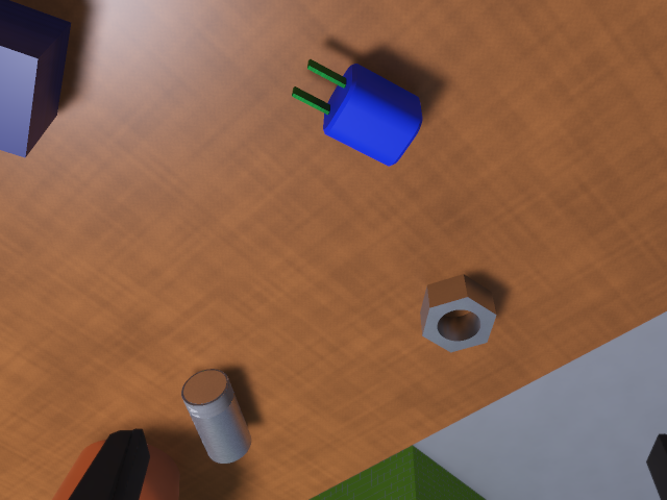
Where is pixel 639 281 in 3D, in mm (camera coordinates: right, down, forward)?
(148, 15, 339)

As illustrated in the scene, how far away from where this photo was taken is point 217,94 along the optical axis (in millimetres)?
286

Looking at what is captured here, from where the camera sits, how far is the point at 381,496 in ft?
4.471

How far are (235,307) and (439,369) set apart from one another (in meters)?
0.115

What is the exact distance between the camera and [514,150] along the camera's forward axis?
29.7 cm

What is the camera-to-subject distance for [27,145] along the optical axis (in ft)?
0.866

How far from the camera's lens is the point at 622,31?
26.5 centimetres

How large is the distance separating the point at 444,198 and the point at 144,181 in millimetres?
133

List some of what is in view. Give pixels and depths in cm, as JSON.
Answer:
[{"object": "nut", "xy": [458, 326], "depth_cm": 35.1}, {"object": "battery", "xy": [217, 416], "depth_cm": 37.2}, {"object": "charger", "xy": [367, 111], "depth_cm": 25.9}]

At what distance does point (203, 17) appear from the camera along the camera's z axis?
267 millimetres

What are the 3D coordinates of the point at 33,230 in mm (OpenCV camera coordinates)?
(-140, -9, 332)

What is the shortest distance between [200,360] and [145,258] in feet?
0.238

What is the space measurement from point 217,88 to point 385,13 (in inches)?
2.88

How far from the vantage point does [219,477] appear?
0.447 metres

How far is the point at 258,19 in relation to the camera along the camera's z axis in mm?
267
